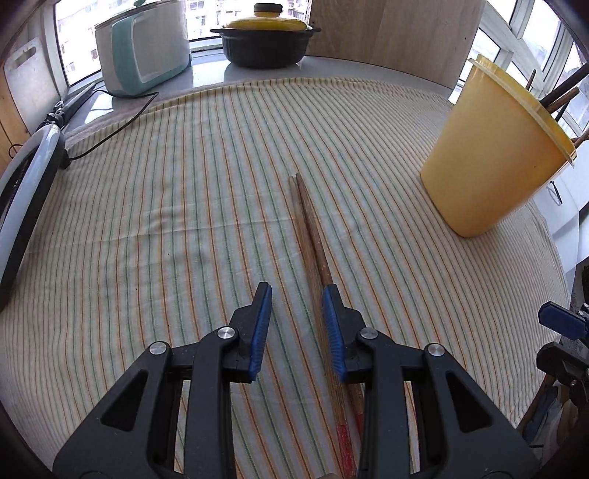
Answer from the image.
deeper of point <324, 358> and point <456, 167>	point <456, 167>
Euclidean point <456, 167>–the striped cloth seen at <166, 221>	22.9 cm
distant one of point <468, 158>, point <143, 84>	point <143, 84>
sensor-to-striped cloth seen at <166, 221> distance	14.5 cm
camera-to-point <470, 234> distance	16.7 cm
measured depth of point <328, 159>	19.6 cm
point <300, 232> depth from viewpoint	15.5 cm
